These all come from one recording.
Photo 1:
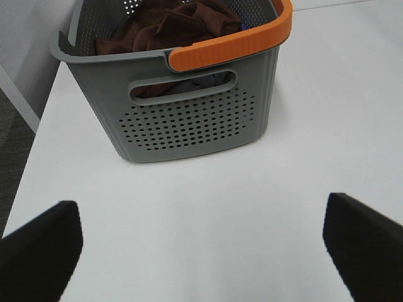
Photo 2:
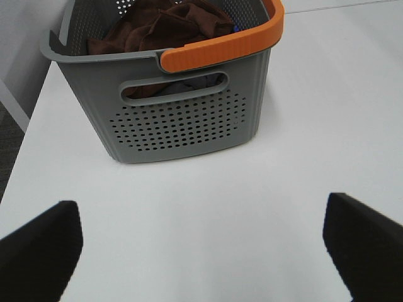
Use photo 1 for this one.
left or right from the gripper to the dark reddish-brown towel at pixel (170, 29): left
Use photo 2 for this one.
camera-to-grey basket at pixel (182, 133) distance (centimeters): 40
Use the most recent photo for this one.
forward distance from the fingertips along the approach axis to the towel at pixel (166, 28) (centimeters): 40
